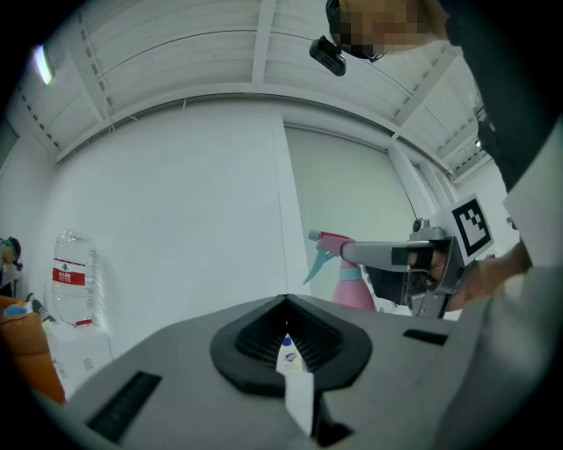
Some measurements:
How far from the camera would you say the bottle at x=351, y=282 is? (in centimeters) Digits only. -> 15.5
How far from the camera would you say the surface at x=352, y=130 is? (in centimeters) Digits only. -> 117.4
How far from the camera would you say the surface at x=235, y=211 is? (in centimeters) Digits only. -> 57.7
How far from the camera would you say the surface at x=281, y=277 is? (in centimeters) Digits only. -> 50.9
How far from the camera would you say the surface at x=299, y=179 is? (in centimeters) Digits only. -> 91.2
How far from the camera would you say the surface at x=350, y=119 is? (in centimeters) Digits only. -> 115.9
